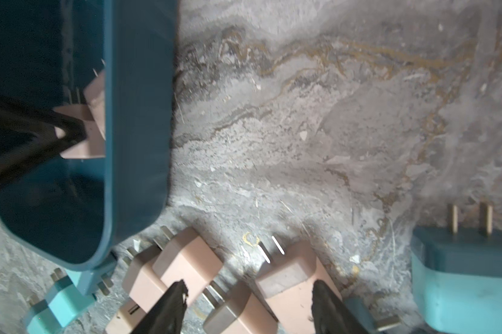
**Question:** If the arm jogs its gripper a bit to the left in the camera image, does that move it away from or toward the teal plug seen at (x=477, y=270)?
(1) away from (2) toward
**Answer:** 1

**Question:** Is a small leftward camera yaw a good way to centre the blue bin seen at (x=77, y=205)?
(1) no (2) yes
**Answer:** 2

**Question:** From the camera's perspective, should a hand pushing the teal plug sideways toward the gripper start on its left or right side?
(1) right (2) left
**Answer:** 1

